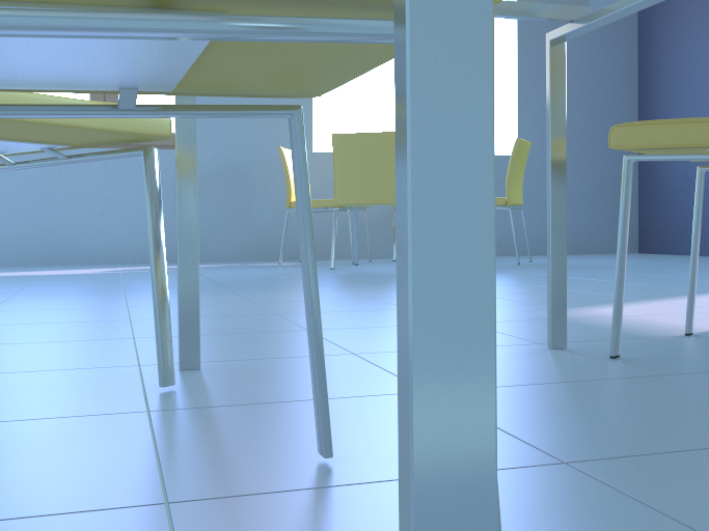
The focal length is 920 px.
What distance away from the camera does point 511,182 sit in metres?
5.03

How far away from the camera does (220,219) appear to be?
5955 mm

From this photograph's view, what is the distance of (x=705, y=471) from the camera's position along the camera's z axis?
31.2 inches

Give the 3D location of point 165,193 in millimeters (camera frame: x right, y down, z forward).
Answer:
(-1179, -453, 5866)

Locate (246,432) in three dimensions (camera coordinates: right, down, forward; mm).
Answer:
(-114, 178, 993)

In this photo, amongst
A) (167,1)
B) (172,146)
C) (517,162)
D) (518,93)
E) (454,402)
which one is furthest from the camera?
(518,93)

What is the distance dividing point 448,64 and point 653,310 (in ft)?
6.88

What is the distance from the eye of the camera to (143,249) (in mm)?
5847

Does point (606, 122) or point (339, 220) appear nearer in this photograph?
point (339, 220)

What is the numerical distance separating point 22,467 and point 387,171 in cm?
390

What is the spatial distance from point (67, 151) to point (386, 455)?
5222 mm

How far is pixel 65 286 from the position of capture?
3.59 m

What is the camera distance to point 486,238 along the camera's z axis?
315 millimetres

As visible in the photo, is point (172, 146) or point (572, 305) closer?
point (572, 305)

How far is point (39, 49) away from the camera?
0.58m

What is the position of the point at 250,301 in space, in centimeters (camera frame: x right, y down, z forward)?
(-31, 11, 276)

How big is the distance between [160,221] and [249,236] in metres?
4.76

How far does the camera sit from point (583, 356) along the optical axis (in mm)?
1504

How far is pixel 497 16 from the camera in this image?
1.45 metres

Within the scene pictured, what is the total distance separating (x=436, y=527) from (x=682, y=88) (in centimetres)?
636

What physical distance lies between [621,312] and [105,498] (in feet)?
3.11

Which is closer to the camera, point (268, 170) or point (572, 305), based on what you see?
point (572, 305)

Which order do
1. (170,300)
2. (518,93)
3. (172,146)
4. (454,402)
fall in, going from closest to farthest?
1. (454,402)
2. (170,300)
3. (172,146)
4. (518,93)
